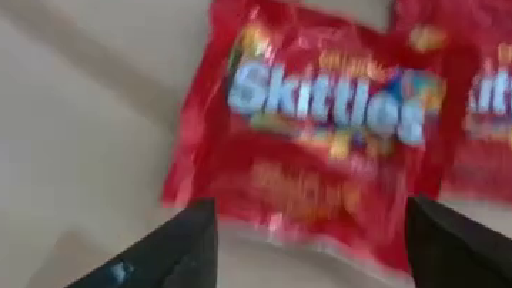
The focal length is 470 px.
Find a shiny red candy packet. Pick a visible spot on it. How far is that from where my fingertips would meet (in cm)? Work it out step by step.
Where the fingertips would meet: at (324, 222), depth ≈ 10.9 cm
Shiny red candy packet: at (321, 110), depth ≈ 13.9 cm
Ahead = object depth − fingertip depth = 13.9 − 10.9 = 3.0 cm
Right of the fingertips ≈ 0.2 cm
Down from the fingertips ≈ -2.8 cm
Total distance = √(ahead² + right² + down²) = √(3.0² + 0.2² + (-2.8)²) = 4.1 cm
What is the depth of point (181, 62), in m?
0.146
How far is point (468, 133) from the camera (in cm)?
14.3
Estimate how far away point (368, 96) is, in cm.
13.9
